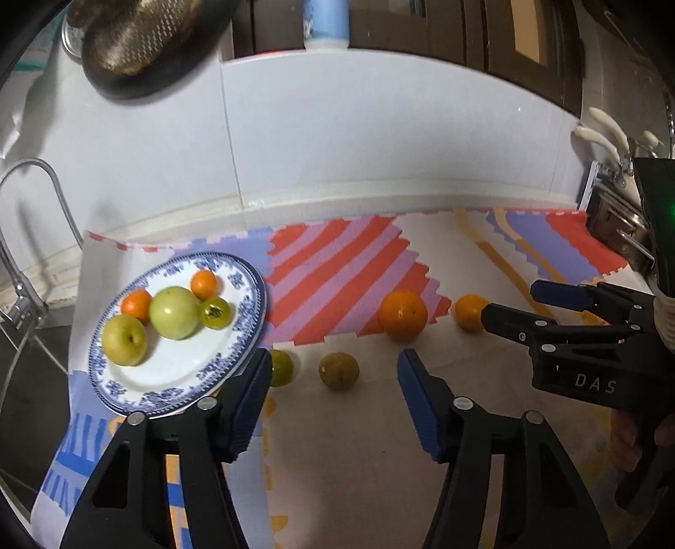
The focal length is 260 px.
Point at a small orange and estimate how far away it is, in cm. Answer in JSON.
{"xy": [401, 313], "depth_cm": 19.5}
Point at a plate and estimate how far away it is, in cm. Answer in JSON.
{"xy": [176, 372], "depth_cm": 18.6}
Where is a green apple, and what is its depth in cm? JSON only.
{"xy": [122, 338], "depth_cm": 16.8}
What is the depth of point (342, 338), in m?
0.22
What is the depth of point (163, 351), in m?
0.20
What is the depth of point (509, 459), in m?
0.05
